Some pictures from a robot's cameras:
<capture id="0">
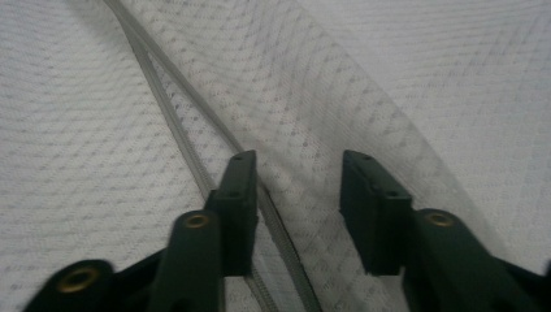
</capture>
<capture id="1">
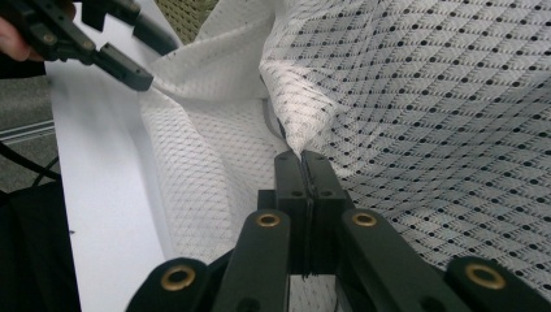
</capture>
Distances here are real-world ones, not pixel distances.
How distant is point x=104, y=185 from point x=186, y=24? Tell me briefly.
roughly 22.3 centimeters
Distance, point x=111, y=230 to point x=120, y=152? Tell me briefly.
Around 7.6 centimeters, point to point.
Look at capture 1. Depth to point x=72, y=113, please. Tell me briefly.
Close to 27.7 centimeters.
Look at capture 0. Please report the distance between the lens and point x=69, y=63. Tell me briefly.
I'd estimate 17.0 centimeters.
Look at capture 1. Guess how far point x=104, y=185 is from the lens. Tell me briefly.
Approximately 22.9 centimeters.
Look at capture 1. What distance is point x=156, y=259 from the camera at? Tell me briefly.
Somewhere near 19.6 centimeters.
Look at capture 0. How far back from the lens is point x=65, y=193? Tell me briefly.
Point x=65, y=193 sits about 13.5 centimeters away.
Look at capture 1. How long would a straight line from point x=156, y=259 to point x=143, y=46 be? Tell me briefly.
Around 29.1 centimeters, point to point.
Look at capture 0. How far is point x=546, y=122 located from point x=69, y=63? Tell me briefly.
Just about 27.0 centimeters.
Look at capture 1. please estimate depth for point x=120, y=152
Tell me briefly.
About 25.2 centimeters from the camera.
